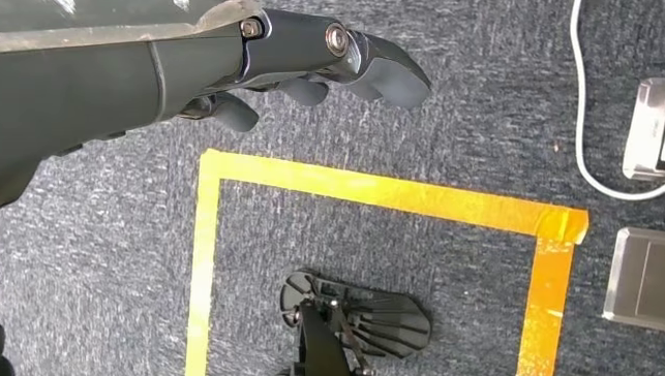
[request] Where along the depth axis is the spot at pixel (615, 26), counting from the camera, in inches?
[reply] 22.2 inches
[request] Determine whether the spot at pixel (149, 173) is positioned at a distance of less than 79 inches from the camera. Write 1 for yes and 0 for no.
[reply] 1
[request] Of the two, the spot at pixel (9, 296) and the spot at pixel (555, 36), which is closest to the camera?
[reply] the spot at pixel (555, 36)
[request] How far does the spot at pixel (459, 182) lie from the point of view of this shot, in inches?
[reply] 25.0 inches
